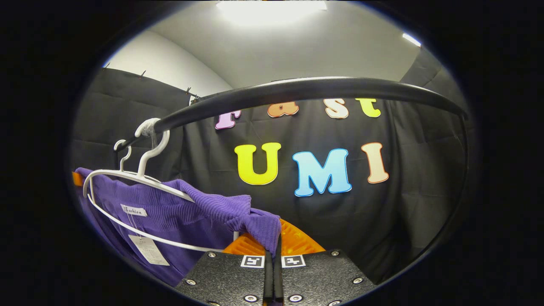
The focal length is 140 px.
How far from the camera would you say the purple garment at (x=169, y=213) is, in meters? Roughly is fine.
0.12 m
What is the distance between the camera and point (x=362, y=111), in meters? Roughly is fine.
0.82 m
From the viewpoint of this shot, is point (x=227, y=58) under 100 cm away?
nope
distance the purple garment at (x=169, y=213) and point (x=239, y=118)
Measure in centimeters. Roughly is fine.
101 cm
